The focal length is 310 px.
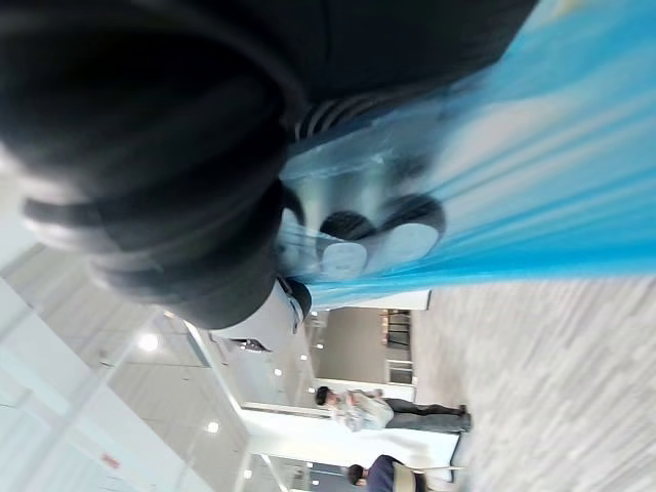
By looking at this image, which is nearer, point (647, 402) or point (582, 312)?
point (647, 402)

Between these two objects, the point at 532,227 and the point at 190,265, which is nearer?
the point at 190,265

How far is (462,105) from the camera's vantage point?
0.080 meters

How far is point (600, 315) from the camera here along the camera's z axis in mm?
1215

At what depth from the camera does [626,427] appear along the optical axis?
1.033 meters

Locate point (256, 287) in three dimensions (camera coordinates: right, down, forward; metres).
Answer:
(-0.015, 0.007, 0.073)

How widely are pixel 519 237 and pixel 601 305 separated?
149.6 cm

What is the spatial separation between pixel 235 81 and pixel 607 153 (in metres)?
0.089

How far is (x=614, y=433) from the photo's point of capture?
3.578ft

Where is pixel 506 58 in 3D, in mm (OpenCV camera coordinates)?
(52, -56, 86)

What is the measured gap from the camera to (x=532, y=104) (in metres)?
0.070

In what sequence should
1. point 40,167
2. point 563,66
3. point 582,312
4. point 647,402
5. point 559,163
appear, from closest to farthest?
point 40,167 < point 563,66 < point 559,163 < point 647,402 < point 582,312

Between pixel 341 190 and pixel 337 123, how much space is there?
0.026 metres

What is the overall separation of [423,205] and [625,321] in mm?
1426

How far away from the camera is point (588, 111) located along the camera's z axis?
0.070 m

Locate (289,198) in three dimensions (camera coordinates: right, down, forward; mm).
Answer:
(-9, -18, 90)

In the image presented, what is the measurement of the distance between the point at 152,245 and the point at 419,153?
0.076 metres

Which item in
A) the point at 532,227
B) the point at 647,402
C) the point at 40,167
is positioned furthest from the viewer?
the point at 647,402

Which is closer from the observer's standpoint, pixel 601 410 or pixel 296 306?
pixel 296 306

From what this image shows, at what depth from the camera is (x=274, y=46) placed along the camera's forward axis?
0.041 metres

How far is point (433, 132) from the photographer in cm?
9.5

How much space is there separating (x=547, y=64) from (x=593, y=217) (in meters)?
0.096

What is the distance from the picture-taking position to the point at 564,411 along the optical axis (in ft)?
4.663
